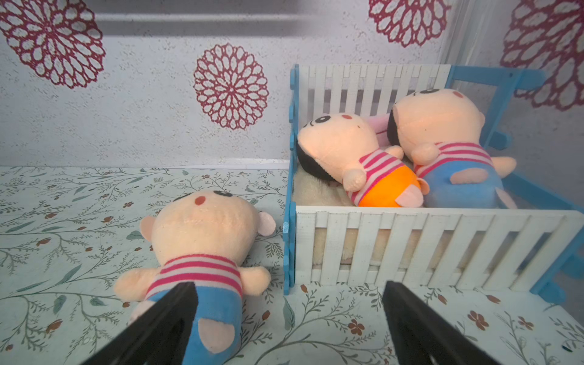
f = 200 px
axial distance tip to the plush doll seen at (201, 232):
9 centimetres.
the plush doll seen at (201, 232) offset left or right:
Left: 9 centimetres.
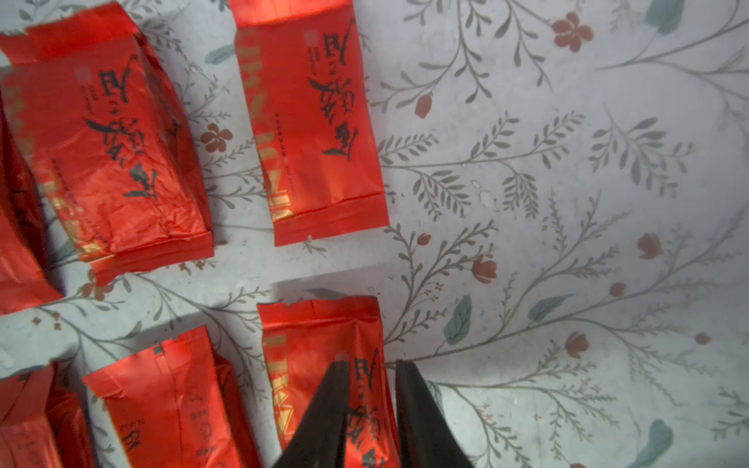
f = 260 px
axial distance tip to the bag seen at (297, 47):
7 centimetres.
the bag seen at (297, 47) offset left or right:
Left: 3 centimetres.
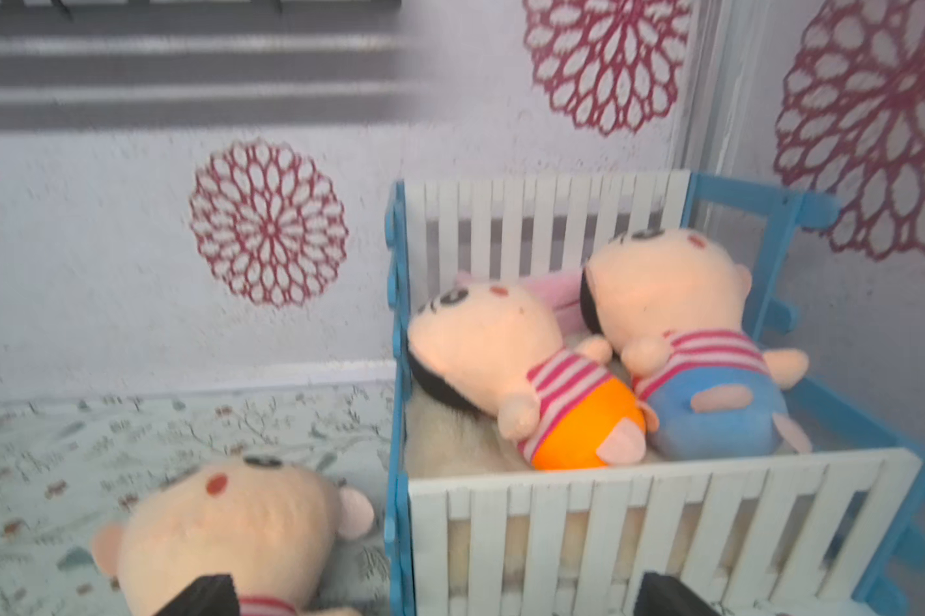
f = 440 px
axial distance tip to the plush doll seen at (252, 520):
10 centimetres.
the plush doll seen at (252, 520) offset left or right:
Left: 10 centimetres.
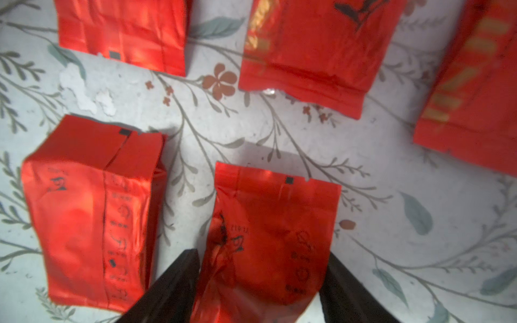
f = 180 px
the bag seen at (94, 175) offset left or right:
Left: 7 centimetres.
